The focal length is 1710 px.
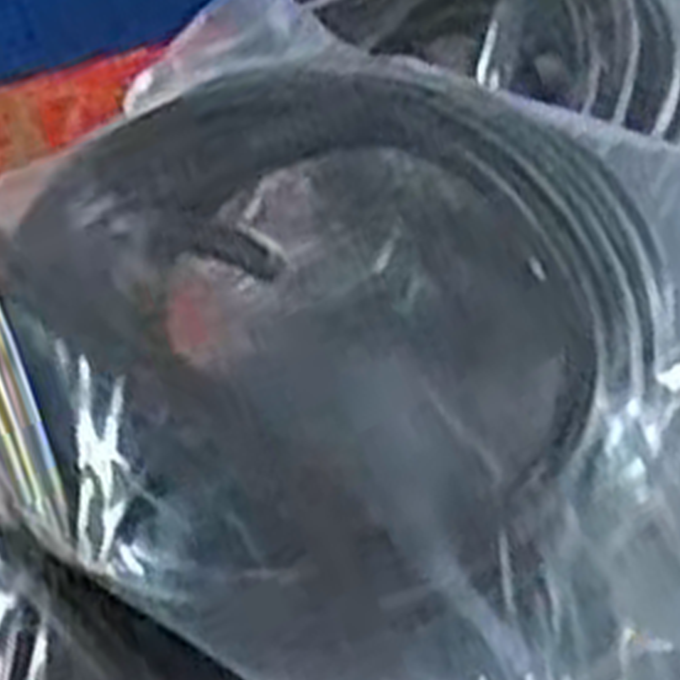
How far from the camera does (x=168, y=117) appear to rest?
0.64 metres

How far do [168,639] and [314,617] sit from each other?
48mm

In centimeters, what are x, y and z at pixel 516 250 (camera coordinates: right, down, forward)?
(7.0, -3.6, 67.6)

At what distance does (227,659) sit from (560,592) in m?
0.11

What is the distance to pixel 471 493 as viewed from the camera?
21.81 inches

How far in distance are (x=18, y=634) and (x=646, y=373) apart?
0.733 feet

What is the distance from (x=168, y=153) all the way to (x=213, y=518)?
0.484 ft

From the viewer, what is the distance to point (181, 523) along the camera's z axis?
563 millimetres

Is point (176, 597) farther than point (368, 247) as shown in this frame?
No

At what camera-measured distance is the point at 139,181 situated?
63.7 centimetres

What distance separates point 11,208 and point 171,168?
0.06 m

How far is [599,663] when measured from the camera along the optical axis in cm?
54.2

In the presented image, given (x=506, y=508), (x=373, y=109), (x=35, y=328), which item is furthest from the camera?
(x=373, y=109)

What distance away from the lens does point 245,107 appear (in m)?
0.65

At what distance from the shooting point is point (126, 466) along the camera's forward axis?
562 mm

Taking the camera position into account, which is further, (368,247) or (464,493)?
(368,247)

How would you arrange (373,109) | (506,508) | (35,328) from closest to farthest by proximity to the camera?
(506,508)
(35,328)
(373,109)

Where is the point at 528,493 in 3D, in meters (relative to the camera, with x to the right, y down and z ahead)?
(0.059, 0.048, 0.536)

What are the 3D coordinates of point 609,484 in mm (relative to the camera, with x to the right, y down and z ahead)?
(85, 46, 539)

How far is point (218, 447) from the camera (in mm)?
580

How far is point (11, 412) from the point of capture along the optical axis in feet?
1.98

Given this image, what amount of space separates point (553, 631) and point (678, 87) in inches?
9.59

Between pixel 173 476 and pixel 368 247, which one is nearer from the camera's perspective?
pixel 173 476
